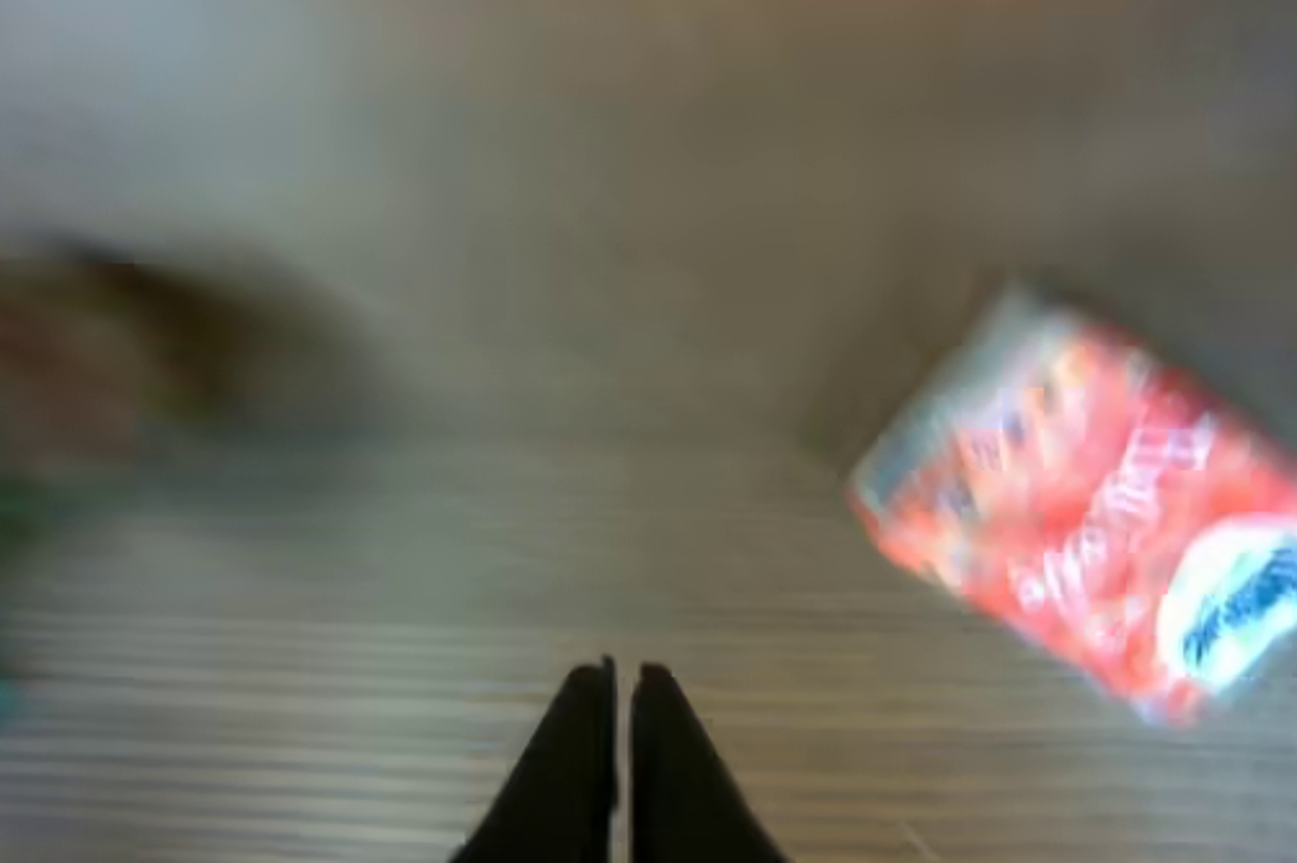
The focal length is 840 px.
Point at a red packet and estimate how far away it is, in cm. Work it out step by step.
Pixel: (1070, 487)
Edges: (928, 389), (1277, 638)
Size in pixels = √((1277 − 928)² + (638 − 389)²) = 429 px
Actual size ≈ 7.9 cm
Distance from the camera = focal length × actual size ÷ size in pixels = 840 × 7.9 ÷ 429 = 15.5 cm
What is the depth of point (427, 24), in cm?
16.3
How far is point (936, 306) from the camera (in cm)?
16.7
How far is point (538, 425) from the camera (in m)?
0.187
